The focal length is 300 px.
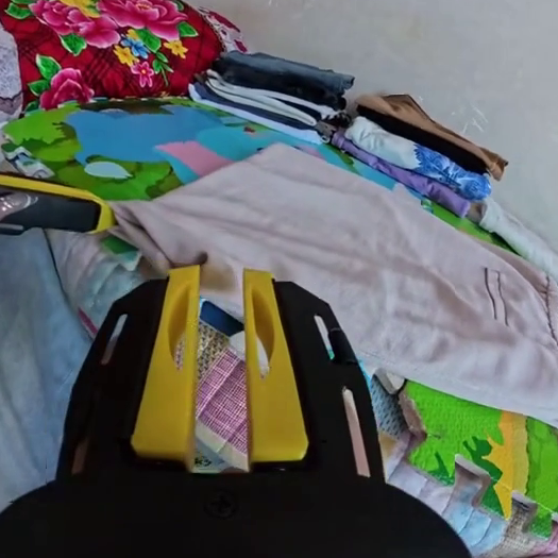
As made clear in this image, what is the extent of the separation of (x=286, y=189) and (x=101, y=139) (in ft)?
1.016

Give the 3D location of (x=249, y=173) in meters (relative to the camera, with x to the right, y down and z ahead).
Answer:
(-0.036, -0.136, 0.371)

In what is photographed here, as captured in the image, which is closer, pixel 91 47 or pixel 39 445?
pixel 39 445

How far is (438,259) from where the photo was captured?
0.356m

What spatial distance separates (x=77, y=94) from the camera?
1.495 feet

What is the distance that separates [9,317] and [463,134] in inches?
48.83

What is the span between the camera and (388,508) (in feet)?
0.157

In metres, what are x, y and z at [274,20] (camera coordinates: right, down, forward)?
(0.032, -0.979, 0.894)

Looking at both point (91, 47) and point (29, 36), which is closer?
point (29, 36)

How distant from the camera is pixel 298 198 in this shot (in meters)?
0.360

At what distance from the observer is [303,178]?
40.6cm

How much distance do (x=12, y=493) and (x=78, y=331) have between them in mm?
220

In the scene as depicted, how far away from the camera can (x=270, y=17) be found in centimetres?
89.1

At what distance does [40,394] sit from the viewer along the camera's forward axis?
9.04 inches

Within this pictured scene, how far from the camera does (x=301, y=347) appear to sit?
0.084 metres

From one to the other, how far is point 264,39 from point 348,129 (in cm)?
63.5

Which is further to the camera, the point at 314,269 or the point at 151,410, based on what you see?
the point at 314,269

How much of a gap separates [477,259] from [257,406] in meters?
0.435

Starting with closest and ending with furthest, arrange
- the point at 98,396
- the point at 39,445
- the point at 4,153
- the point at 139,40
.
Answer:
the point at 98,396 < the point at 39,445 < the point at 4,153 < the point at 139,40

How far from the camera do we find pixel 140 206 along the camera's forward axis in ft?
0.785

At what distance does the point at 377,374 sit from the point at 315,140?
25.39 inches

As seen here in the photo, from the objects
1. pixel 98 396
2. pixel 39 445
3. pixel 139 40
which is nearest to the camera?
pixel 98 396

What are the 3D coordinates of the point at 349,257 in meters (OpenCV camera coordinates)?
(0.071, -0.021, 0.301)
